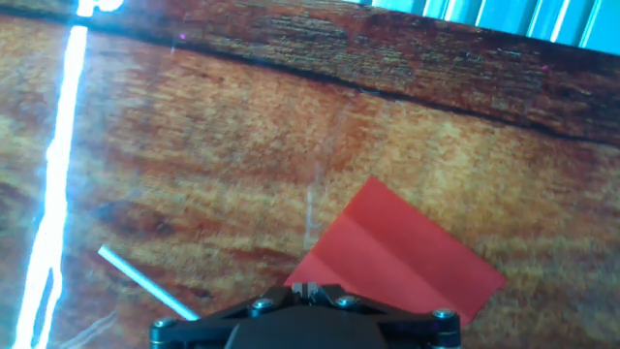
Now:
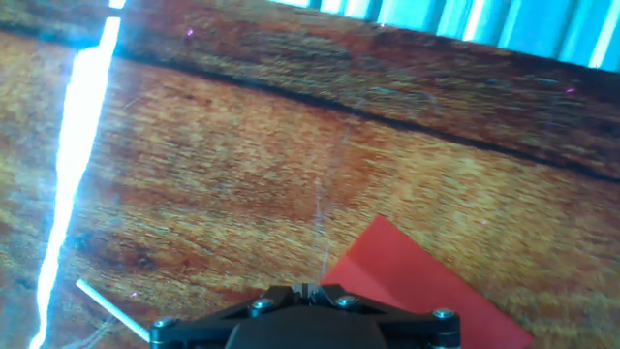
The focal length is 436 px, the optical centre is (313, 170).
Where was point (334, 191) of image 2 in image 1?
[332, 156]
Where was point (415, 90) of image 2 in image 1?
[402, 64]
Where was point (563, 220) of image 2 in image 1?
[528, 173]
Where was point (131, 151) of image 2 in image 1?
[150, 126]
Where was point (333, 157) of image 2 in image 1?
[331, 126]
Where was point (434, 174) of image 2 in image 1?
[418, 138]
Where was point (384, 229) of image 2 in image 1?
[376, 189]
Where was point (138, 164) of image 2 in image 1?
[157, 138]
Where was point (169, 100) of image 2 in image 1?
[185, 78]
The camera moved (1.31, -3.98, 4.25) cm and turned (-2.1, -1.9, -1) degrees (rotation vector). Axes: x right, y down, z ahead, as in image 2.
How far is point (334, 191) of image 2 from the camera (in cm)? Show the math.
Same point in image 1: (332, 156)
Lens distortion: small
Without the rotation = (332, 156) rotated by (2.1, 1.9, 1) degrees = (347, 140)
Shift in y = 140 - 191 = -51 px
Pixels from centre = 140 - 170 = -30 px
Depth = (focal length * move down - pixels from centre * move ahead) / shift = (436 * (-3.98) - (-30) * 4.25) / (-51) = (-1735.28 - (-127.5)) / (-51) = -1607.78 / (-51) = 31.5 cm
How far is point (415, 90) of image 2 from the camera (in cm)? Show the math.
Same point in image 1: (402, 64)
Lens distortion: small
Without the rotation = (402, 64) rotated by (2.1, 1.9, 1) degrees = (420, 48)
Shift in y = 48 - 90 = -42 px
Pixels from centre = 48 - 170 = -122 px
Depth = (focal length * move down - pixels from centre * move ahead) / shift = (436 * (-3.98) - (-122) * 4.25) / (-42) = (-1735.28 - (-518.5)) / (-42) = -1216.78 / (-42) = 29.0 cm
